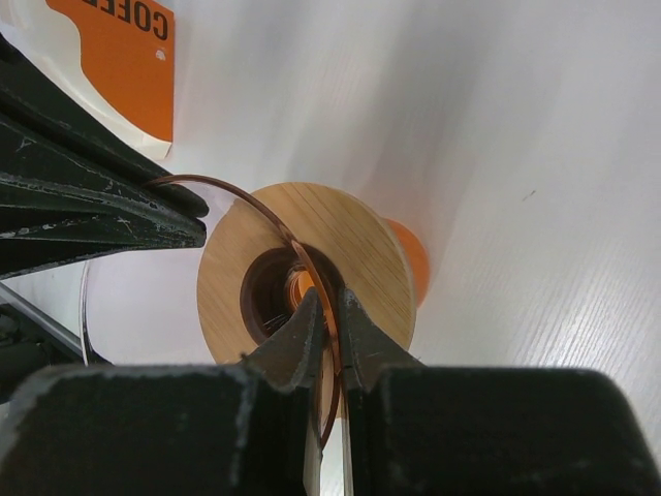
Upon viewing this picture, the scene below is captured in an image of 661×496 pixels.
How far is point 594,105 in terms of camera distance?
266 mm

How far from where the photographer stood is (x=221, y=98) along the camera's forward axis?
1.248ft

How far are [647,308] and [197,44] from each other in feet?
1.415

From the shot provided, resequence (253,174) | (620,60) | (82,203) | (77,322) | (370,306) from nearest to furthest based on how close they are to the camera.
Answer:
(82,203)
(370,306)
(620,60)
(253,174)
(77,322)

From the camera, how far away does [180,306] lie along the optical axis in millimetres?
409

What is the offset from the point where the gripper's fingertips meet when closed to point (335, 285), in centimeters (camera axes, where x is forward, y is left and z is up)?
(3.9, -0.1, 0.0)

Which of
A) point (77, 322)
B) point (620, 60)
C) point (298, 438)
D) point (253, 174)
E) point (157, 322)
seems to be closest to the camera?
point (298, 438)

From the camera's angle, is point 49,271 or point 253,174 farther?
point 49,271

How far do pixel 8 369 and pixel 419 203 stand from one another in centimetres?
46.3

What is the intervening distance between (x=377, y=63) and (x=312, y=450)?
31.9 cm

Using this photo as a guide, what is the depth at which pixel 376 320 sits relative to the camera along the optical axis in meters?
0.184

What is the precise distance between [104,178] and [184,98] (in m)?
0.313

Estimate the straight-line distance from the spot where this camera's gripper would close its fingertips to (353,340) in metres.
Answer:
0.057

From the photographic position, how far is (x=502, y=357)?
29.3cm

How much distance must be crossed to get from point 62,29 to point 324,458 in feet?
1.284

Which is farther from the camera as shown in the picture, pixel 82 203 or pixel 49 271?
pixel 49 271

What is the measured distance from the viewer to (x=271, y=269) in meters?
0.203

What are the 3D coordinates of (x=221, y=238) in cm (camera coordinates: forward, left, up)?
(21.1, 5.9, 0.6)

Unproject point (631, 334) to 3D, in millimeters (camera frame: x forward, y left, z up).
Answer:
(262, -195, -55)

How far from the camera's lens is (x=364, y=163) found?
0.328 metres

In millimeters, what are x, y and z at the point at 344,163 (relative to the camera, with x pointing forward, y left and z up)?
(335, -8, 72)

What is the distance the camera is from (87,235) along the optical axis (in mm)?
142

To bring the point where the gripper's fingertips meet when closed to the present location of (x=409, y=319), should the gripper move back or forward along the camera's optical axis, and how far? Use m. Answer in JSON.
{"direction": "forward", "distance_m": 0.033}

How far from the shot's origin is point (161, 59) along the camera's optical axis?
1.274 feet

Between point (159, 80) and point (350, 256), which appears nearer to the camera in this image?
point (350, 256)

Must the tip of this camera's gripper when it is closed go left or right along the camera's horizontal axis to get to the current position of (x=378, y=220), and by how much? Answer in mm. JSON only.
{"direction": "right", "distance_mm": 21}
